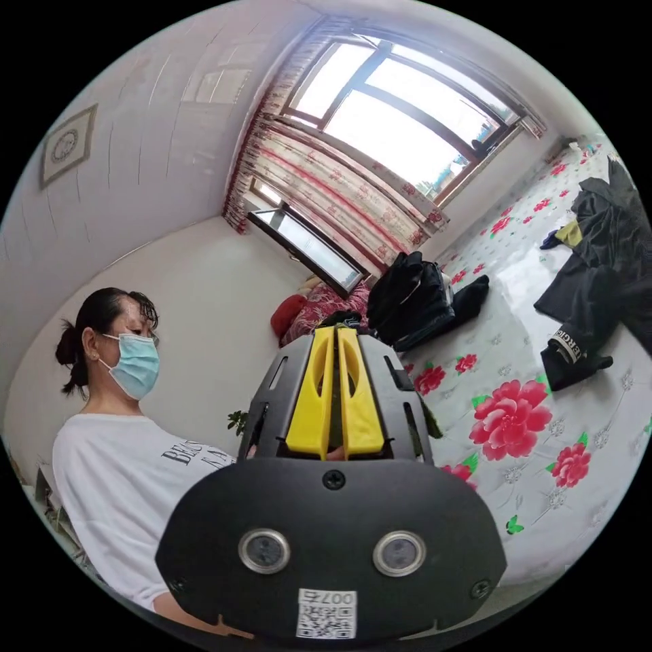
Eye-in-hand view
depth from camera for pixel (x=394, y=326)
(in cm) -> 100.3 centimeters
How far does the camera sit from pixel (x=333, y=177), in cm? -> 180.4 centimeters
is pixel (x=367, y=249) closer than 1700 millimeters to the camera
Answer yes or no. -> no
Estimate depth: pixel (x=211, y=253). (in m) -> 2.351 meters
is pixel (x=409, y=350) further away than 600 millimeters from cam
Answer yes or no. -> yes
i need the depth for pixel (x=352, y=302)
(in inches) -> 83.5 inches
